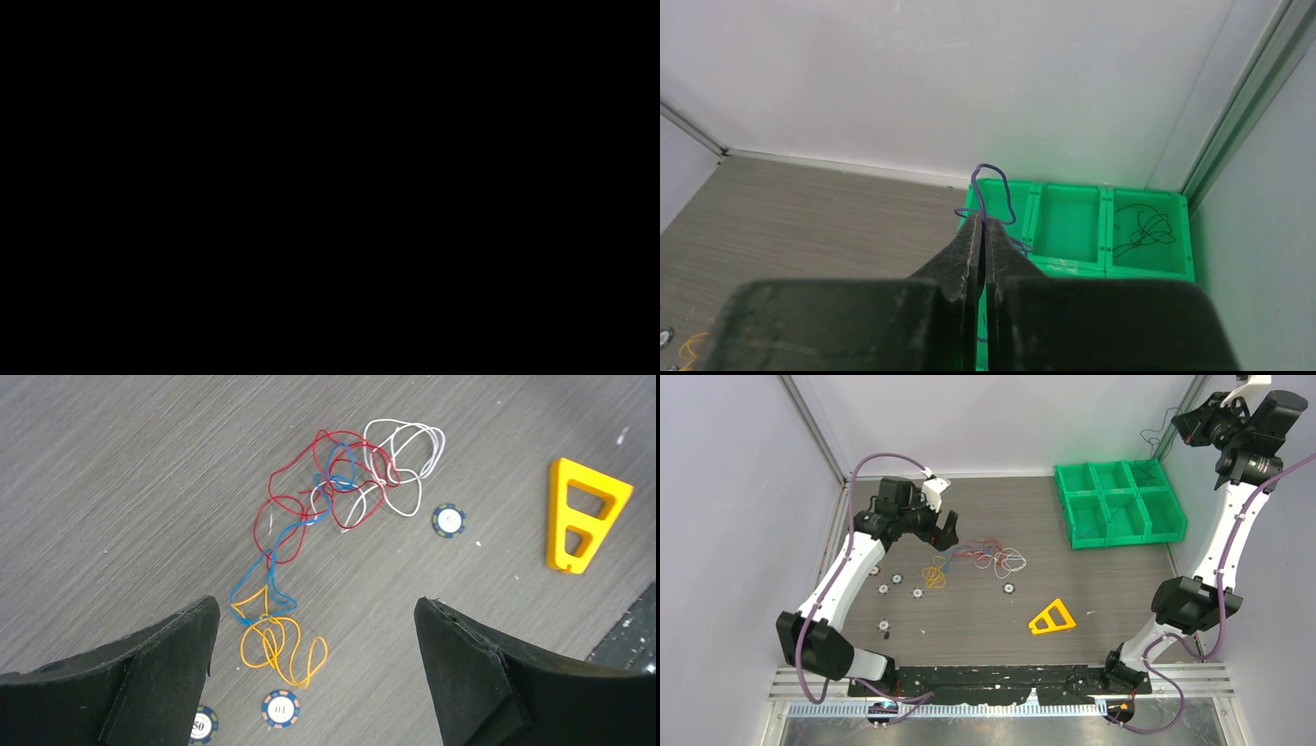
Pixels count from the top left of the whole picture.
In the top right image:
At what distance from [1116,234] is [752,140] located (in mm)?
919

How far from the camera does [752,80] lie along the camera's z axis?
65.3 cm

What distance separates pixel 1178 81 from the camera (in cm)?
41.2

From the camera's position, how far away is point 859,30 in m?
0.477

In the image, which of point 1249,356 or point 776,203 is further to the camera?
point 776,203

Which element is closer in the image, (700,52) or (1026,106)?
(1026,106)

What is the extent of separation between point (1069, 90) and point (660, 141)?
3.342 feet

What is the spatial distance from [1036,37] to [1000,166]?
294 mm

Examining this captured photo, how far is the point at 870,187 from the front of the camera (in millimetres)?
773

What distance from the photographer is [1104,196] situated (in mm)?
564

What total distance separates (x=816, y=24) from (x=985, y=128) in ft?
0.987

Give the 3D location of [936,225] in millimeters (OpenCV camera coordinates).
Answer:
(-111, 79, 685)

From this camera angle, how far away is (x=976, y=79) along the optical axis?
0.496 metres

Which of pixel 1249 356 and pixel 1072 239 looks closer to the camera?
pixel 1249 356

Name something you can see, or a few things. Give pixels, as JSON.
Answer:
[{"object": "dark wire", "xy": [990, 165]}]

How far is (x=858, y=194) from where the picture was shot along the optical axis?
767 millimetres

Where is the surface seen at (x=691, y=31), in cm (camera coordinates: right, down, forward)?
(-52.3, -27.3, 58.2)

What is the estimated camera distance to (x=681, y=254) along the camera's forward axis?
0.761 meters
